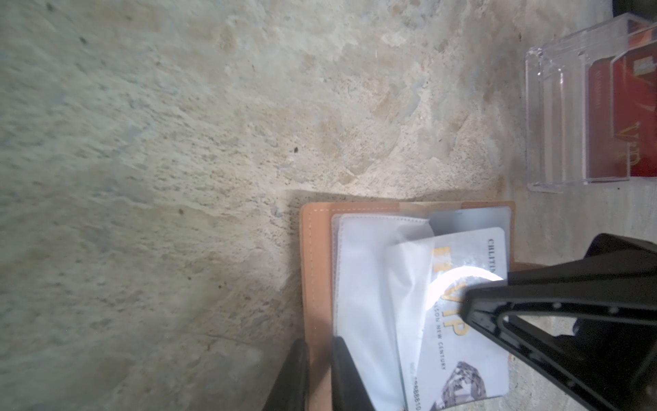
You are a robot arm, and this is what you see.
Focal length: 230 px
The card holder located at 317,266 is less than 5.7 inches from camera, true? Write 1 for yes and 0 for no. 1
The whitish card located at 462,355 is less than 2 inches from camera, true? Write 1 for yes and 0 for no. 0
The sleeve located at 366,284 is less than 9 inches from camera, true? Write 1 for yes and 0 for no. 1
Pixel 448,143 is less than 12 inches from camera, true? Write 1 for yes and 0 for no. 1
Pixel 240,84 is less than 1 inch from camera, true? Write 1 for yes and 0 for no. 0
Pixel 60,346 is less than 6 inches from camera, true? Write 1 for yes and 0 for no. 1
